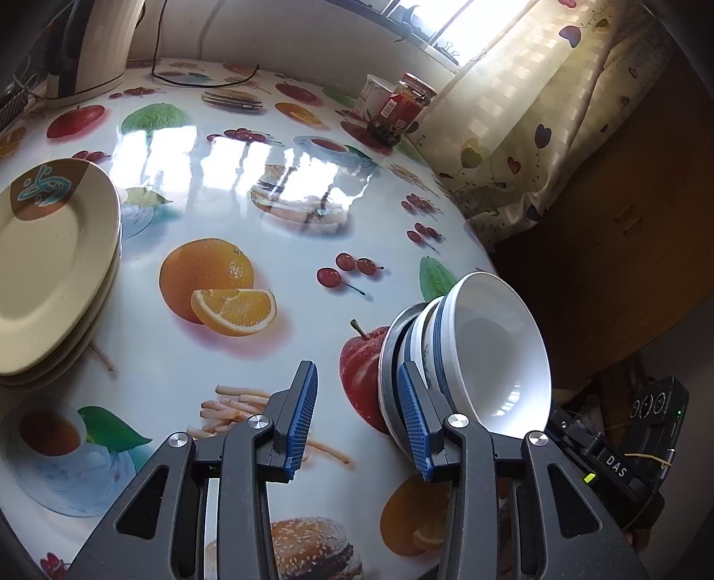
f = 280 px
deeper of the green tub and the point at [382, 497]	not in the image
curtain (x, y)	[536, 134]
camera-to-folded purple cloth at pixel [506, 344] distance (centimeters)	not in the image
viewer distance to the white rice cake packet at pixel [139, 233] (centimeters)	not in the image
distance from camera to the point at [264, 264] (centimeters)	18.5
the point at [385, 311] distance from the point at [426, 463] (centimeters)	16.3
